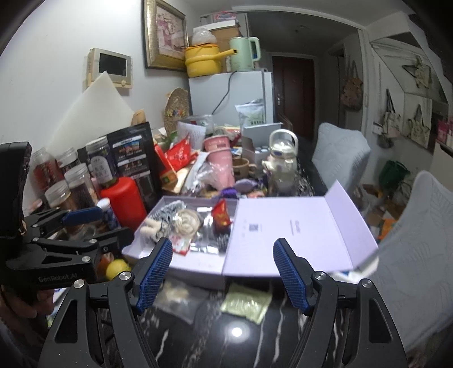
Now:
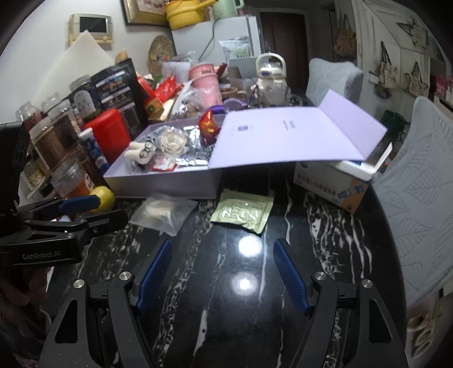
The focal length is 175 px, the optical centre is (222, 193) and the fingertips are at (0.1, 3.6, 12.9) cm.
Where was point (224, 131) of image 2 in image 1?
[236, 228]
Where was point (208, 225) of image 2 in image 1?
[217, 313]
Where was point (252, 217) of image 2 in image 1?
[253, 310]
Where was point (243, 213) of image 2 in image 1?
[246, 306]
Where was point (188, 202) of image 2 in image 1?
[201, 292]
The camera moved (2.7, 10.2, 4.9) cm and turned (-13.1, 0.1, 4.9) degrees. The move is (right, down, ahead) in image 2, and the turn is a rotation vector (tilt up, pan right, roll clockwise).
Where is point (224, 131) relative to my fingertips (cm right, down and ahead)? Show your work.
Same point in image 1: (236, 228)
Lens distortion: too large to triangulate
Estimated depth ≈ 31.1 cm
Right of the camera ≈ 0.3 cm
Down from the camera ≈ -11.4 cm
From the fingertips = (right, down, depth) − fingertips = (0.3, -11.4, 31.1) − (0.1, 3.6, 12.9) = (0.2, -15.0, 18.2) cm
Would closing now pinch that exact spot? no
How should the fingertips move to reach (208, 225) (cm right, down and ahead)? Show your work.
Same point in image 1: (217, 313)
Lens distortion: too large to triangulate
Estimated depth ≈ 24.5 cm
Right of the camera ≈ -2.1 cm
Down from the camera ≈ 4.6 cm
From the fingertips = (right, down, depth) − fingertips = (-2.1, 4.6, 24.5) − (0.1, 3.6, 12.9) = (-2.2, 1.0, 11.6) cm
Would closing now pinch that exact spot? no
